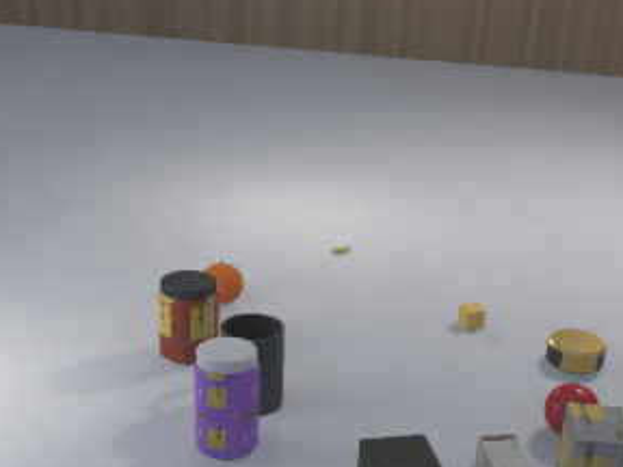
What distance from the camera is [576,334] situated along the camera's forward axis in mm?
1290

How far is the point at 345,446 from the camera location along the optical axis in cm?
105.9

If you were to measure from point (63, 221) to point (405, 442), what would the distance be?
3.221 ft

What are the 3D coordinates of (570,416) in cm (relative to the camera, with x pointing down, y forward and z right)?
(18.5, 90.1, 26.2)

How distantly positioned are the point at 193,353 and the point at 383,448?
0.381 m

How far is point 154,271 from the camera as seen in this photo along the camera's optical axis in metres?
1.532

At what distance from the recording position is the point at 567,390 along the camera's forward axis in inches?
42.28

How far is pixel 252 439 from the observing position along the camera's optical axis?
1029 millimetres

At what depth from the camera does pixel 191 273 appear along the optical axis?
1.251 metres

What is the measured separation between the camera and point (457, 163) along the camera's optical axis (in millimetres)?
2266

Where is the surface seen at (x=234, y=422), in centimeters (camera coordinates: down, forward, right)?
(20.6, 100.6, -8.4)

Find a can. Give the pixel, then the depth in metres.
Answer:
(576, 351), 1.237 metres

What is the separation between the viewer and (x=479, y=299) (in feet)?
4.861

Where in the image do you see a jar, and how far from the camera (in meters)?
(187, 314), 1.204 meters
